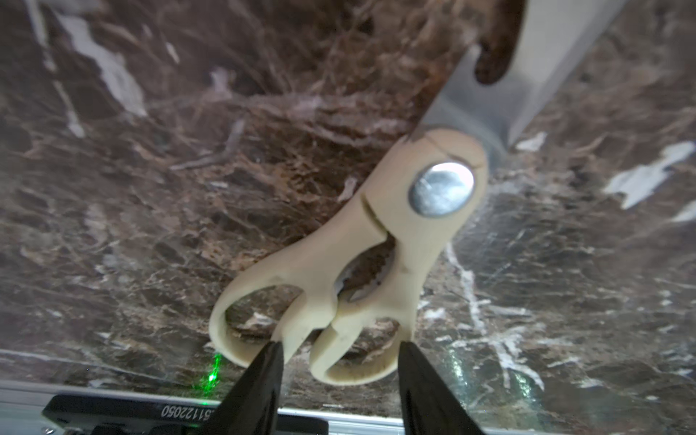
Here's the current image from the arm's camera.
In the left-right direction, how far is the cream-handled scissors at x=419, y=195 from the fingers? About 18 mm to the right.
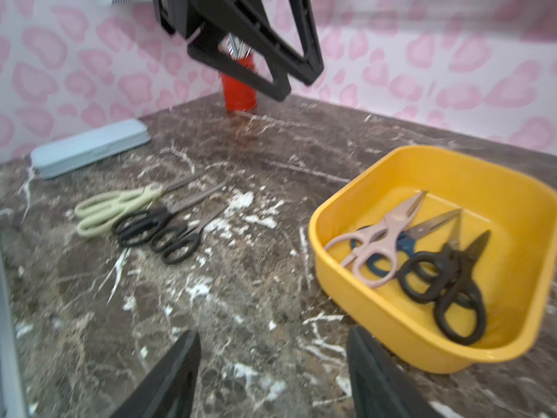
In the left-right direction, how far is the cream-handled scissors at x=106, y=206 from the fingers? About 244 mm to the left.
